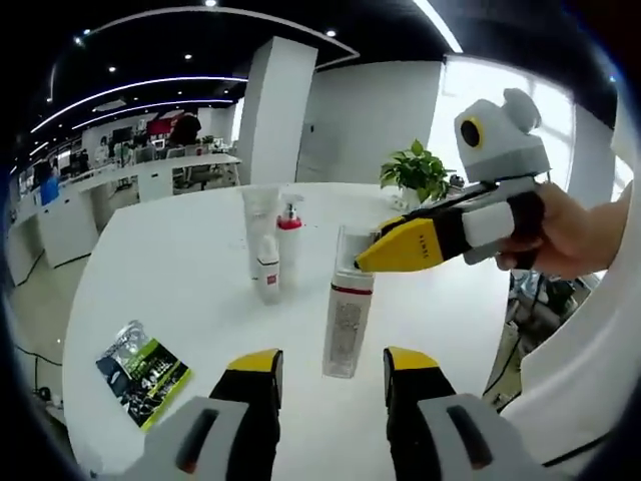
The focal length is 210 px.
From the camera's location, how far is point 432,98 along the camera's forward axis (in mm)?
1838

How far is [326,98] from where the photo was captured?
2.852 metres

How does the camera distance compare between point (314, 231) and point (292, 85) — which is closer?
point (314, 231)

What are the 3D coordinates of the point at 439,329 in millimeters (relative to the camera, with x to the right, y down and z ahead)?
(203, 140, 340)

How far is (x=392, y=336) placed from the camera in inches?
12.43

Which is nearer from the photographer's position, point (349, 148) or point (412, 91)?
point (412, 91)

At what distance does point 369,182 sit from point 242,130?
1948mm

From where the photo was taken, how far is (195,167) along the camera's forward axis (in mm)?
2567

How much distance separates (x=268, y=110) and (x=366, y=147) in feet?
4.640

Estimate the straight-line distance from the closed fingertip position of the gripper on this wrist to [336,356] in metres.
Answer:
0.035

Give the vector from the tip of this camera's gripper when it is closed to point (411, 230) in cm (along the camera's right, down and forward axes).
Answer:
(4.6, -6.3, -1.7)

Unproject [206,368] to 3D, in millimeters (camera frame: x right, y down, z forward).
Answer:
(-158, 146, 209)

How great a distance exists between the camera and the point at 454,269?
56.7cm

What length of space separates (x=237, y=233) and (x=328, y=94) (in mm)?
3474

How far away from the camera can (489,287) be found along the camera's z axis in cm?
50.4

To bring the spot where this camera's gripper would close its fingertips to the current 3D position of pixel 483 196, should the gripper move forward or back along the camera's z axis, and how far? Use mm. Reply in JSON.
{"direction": "back", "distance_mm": 23}

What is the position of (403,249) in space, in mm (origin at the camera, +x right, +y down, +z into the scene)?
(40, -3, 110)

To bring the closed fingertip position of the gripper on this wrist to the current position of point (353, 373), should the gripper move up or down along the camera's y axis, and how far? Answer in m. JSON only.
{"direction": "down", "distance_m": 0.046}

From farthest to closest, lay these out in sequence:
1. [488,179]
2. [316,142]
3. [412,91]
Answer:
[316,142] → [412,91] → [488,179]

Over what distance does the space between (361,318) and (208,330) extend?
0.248 metres

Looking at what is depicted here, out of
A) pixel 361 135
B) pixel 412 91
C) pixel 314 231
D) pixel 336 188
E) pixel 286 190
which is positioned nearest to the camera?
pixel 314 231

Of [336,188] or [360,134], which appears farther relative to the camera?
[360,134]

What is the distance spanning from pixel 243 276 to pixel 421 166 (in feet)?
2.970

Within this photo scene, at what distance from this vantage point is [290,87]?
2.091m

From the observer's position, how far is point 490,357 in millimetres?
277

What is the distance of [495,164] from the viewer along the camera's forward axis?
111 mm

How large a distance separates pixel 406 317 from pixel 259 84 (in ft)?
9.590
